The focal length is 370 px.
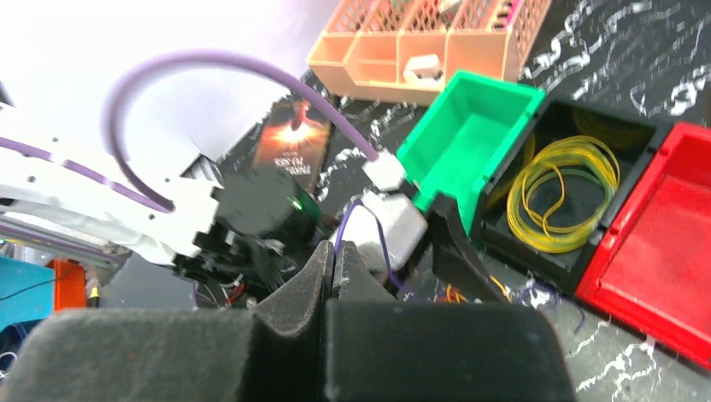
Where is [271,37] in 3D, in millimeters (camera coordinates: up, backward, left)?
(326, -737, 167)

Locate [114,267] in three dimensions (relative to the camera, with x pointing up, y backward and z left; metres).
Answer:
(-0.145, -0.799, 0.523)

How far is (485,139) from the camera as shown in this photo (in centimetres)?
51.0

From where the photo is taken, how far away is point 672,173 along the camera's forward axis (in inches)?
15.10

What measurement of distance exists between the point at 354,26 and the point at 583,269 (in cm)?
57.5

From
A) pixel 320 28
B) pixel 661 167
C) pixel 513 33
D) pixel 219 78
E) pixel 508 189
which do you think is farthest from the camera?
pixel 320 28

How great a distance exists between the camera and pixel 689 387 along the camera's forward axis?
0.318 m

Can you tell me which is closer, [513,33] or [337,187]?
[513,33]

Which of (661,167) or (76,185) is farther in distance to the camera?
(661,167)

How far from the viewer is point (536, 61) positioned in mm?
532

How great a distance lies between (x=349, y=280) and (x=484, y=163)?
0.443 meters

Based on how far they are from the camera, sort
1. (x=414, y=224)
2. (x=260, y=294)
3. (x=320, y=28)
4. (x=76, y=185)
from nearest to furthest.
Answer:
(x=414, y=224), (x=76, y=185), (x=260, y=294), (x=320, y=28)

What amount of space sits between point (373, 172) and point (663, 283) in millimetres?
324

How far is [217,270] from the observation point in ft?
1.806

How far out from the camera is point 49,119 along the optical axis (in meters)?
0.616

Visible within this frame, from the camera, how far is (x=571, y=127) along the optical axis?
0.424 meters

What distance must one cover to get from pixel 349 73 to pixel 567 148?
1.131 feet

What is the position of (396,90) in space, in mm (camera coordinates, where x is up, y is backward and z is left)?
(176, -588, -65)

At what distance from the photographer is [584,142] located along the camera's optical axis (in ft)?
1.400

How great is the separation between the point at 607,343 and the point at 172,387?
437mm

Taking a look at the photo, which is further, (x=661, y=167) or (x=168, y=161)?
(x=168, y=161)

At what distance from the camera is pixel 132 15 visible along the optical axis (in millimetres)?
595

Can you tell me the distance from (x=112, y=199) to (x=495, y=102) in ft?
1.435
